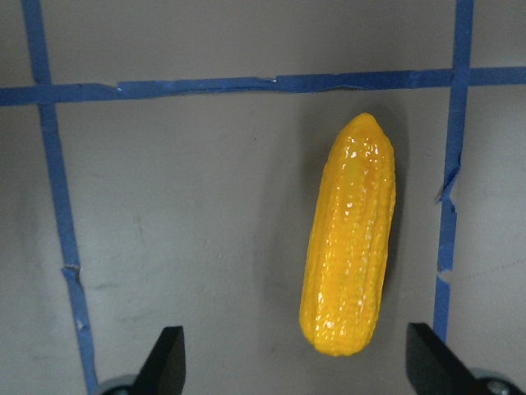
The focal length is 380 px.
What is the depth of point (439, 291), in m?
0.25
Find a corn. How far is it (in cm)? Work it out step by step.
Position in the image: (355, 206)
Opposite edges: (332, 354), (368, 114)
Size in the image = sqrt((368 - 332)**2 + (354 - 114)**2) = 243 px
Physical size ~ 13.3 cm
Depth = focal length * physical size / size in the image = 380 * 13.3 / 243 = 20.8 cm
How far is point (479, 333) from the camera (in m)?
0.26
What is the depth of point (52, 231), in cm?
23.1
